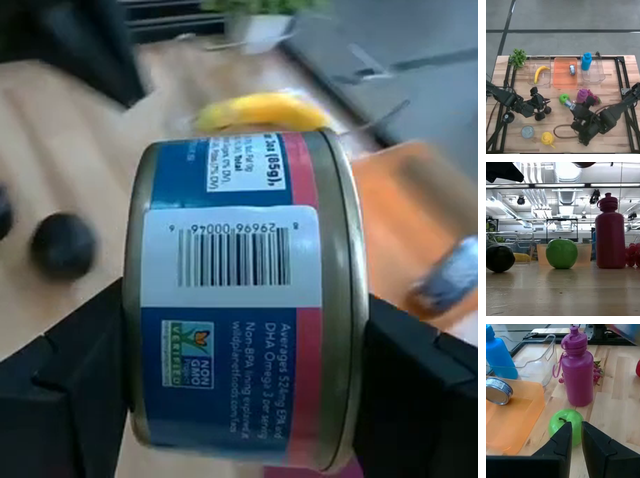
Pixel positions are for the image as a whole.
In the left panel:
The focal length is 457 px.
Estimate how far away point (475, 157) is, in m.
2.248
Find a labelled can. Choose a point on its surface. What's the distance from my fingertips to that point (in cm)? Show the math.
Where the fingertips would meet: pixel (237, 300), depth ≈ 10.9 cm
Labelled can: pixel (241, 303), depth ≈ 8.1 cm
Forward = object depth − fingertip depth = 8.1 − 10.9 = -2.8 cm
Right of the fingertips ≈ -0.2 cm
Down from the fingertips ≈ -0.4 cm
Straight-line distance = √(forward² + right² + down²) = √((-2.8)² + (-0.2)² + (-0.4)²) = 2.8 cm
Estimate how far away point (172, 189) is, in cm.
9.2
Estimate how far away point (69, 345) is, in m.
0.070
